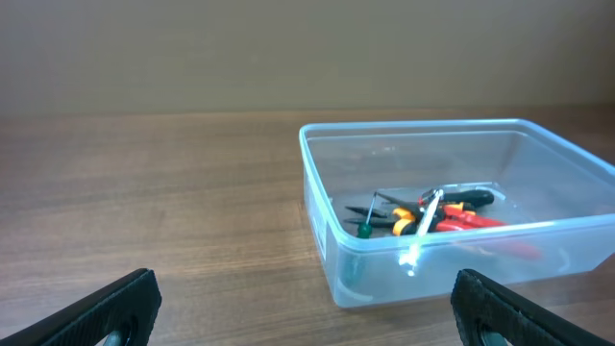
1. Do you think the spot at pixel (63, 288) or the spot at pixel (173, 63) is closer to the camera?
The spot at pixel (63, 288).
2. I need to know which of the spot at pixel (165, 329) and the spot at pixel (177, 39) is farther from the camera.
The spot at pixel (177, 39).
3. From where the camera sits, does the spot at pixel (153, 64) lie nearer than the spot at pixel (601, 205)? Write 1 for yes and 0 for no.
0
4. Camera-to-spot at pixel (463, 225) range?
Roughly 325mm.
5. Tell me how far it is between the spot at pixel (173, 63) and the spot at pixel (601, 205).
Roughly 622mm.
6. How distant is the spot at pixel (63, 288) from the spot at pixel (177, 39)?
Roughly 408mm.
